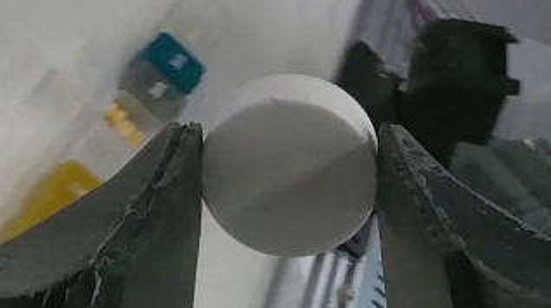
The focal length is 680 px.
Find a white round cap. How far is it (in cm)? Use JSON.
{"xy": [288, 149], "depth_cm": 14.2}
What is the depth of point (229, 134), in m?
0.142
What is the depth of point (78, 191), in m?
0.351
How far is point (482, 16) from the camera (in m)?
0.820
